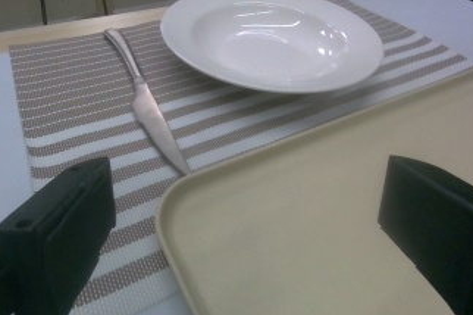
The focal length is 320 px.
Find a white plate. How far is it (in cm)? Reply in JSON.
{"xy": [266, 37], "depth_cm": 35.6}
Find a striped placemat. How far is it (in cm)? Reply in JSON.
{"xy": [225, 118], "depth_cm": 26.3}
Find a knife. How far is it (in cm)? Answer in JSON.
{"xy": [146, 106], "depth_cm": 26.2}
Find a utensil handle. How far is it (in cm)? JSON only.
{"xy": [113, 34], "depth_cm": 34.3}
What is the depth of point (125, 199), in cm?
20.3
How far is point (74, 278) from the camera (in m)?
0.072
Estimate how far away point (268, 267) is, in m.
0.176
